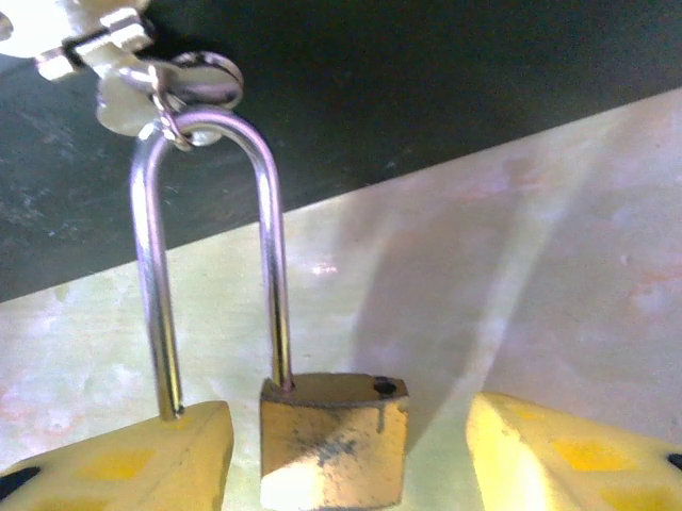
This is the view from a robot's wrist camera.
Q: I'd like the distance from the camera to the surface at (310, 474).
A: About 8.0 centimetres.
Q: I'd like the distance from the camera to the surface at (605, 298).
A: About 9.4 centimetres.
Q: I'd like the distance from the camera to the surface at (278, 481).
A: About 8.1 centimetres.
Q: I'd like the distance from the camera to the padlock at (337, 439).
A: About 7.9 centimetres.
Q: I'd like the distance from the camera to the surface at (603, 444).
A: About 6.8 centimetres.
